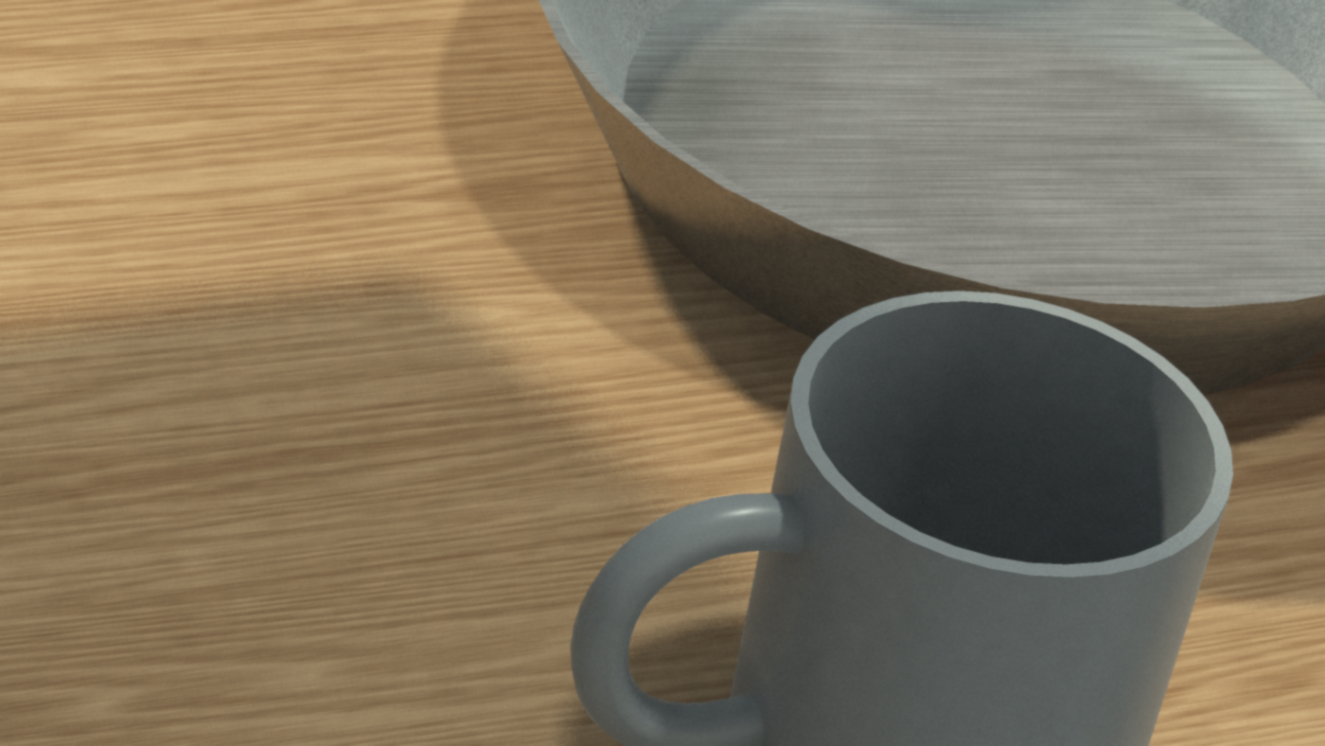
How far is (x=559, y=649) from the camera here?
22.86 inches

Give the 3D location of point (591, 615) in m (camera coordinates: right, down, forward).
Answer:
(-0.012, 0.041, 0.509)

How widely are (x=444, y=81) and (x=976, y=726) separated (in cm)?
27.9

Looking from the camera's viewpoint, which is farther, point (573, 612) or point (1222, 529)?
point (1222, 529)

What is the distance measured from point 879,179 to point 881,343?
0.584ft

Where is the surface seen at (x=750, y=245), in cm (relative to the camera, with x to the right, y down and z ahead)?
(1.9, -2.7, 64.8)

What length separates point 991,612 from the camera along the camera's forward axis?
493mm

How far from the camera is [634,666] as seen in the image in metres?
0.580

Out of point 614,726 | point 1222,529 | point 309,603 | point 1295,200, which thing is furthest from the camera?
point 1295,200

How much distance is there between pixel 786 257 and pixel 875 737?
15.3cm

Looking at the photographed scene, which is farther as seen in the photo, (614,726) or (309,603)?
(309,603)

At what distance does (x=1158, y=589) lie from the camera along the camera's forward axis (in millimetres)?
500

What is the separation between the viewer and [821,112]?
736mm

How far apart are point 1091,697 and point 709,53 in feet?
0.926

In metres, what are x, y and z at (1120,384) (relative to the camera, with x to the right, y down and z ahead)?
(0.082, 0.002, 0.545)

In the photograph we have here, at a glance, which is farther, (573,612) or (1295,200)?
(1295,200)

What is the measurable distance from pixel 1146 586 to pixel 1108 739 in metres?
0.037

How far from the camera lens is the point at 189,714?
0.554 m

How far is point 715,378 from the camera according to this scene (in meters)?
0.654

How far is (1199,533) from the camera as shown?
501mm

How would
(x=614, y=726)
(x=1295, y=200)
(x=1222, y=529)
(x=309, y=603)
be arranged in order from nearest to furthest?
(x=614, y=726) < (x=309, y=603) < (x=1222, y=529) < (x=1295, y=200)

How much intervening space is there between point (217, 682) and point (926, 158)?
24.5 cm

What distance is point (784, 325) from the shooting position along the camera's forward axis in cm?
67.2
